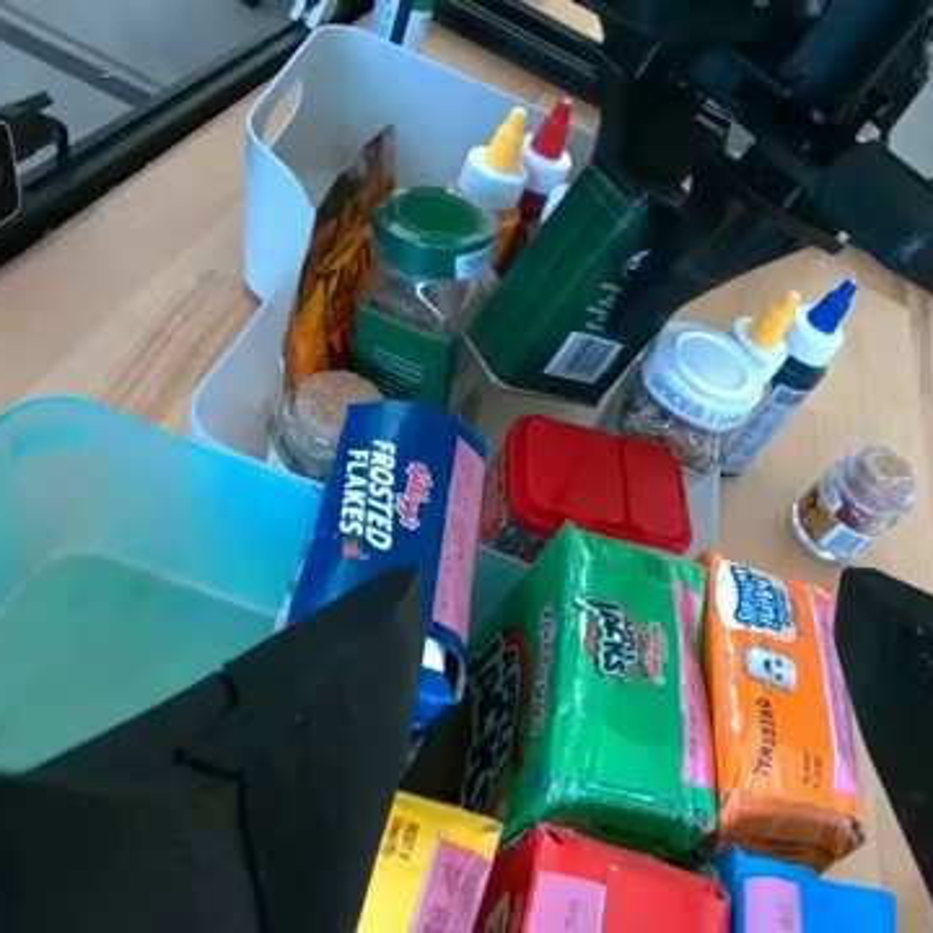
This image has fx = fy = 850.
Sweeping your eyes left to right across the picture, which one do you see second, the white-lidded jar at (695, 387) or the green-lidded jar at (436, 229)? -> The white-lidded jar.
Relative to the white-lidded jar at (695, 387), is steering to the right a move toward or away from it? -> Toward.
